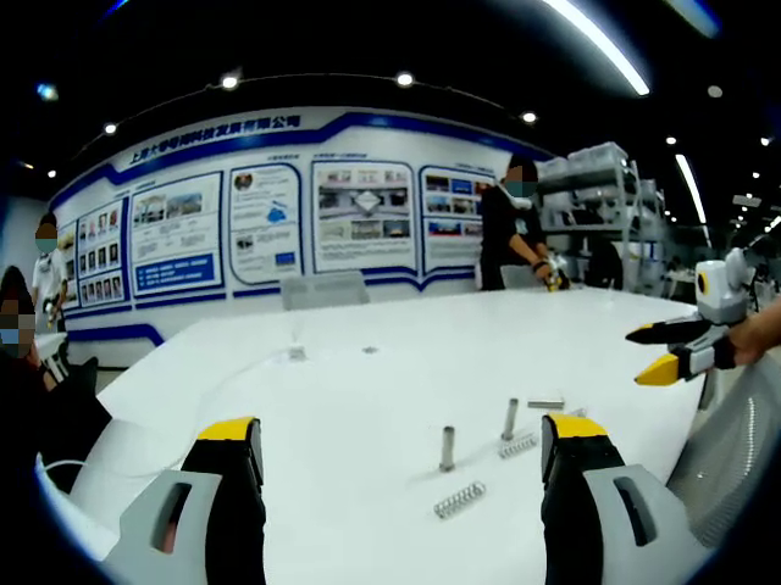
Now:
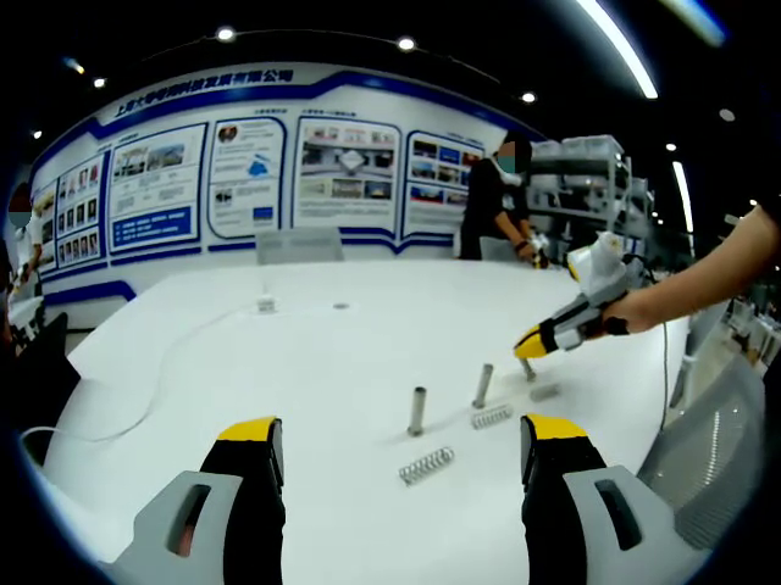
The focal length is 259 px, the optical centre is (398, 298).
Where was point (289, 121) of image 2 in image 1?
[302, 166]
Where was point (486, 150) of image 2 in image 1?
[496, 177]
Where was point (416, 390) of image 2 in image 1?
[445, 429]
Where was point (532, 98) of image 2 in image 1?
[533, 117]
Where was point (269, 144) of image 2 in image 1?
[285, 190]
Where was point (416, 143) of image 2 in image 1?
[428, 178]
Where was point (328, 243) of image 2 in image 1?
[352, 285]
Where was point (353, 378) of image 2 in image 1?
[384, 421]
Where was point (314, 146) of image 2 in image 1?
[329, 190]
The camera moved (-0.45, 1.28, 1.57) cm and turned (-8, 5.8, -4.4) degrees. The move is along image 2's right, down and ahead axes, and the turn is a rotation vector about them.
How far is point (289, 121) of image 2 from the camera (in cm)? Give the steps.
Same point in image 1: (302, 166)
Lens distortion: too large to triangulate
Depth by eye: about 169.0 cm
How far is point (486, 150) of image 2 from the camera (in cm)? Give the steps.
Same point in image 1: (496, 177)
Lens distortion: too large to triangulate
Depth by eye: about 248.9 cm
